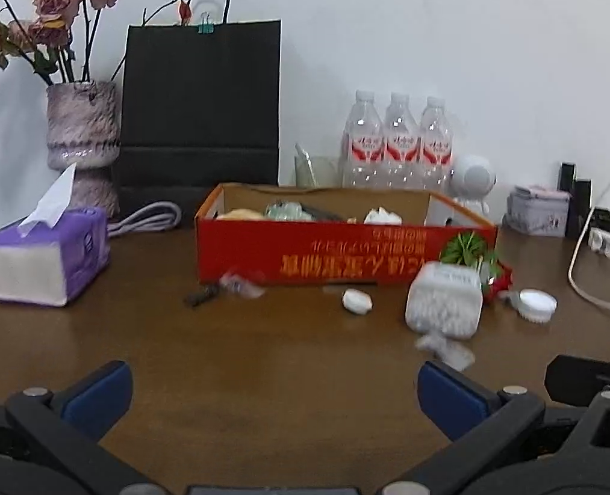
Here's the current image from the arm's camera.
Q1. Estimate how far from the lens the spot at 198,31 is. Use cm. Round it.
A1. 63 cm

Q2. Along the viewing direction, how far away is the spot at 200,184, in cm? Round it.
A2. 68 cm

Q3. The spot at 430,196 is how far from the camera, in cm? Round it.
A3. 68 cm

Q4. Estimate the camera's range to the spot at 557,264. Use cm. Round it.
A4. 59 cm

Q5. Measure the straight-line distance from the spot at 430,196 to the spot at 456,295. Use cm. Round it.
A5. 34 cm

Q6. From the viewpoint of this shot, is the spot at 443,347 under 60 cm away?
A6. yes

